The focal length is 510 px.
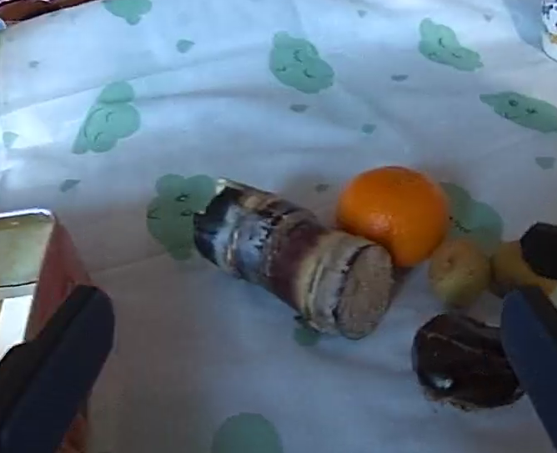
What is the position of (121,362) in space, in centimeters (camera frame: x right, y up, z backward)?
(-6.2, -5.5, -19.2)

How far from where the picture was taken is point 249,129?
0.306 metres

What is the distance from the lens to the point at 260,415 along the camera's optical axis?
0.556 ft

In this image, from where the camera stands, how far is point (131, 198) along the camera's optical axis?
0.271 meters

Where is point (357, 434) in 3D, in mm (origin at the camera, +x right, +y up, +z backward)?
(25, -70, -160)

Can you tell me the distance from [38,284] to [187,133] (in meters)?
0.173

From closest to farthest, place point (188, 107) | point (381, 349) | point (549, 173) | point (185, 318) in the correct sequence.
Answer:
point (381, 349)
point (185, 318)
point (549, 173)
point (188, 107)

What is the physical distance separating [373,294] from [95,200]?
16.6cm

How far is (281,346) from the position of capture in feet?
0.627

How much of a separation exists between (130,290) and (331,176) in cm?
11.8

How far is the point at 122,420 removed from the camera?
0.564 ft

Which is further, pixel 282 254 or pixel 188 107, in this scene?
pixel 188 107

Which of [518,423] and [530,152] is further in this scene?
[530,152]

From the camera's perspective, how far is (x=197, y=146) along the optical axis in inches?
11.84

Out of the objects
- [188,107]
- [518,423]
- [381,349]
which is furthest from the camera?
[188,107]

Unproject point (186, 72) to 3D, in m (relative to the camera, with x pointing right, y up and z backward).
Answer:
(-0.068, 0.111, -0.355)

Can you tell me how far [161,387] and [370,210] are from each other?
10.6cm

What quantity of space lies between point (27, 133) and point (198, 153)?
0.136 metres

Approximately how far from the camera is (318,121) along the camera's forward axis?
0.995 ft

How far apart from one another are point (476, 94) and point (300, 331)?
0.703ft

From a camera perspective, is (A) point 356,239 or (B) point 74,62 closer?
(A) point 356,239

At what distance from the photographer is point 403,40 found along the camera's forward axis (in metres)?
0.377

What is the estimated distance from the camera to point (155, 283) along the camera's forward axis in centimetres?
22.3
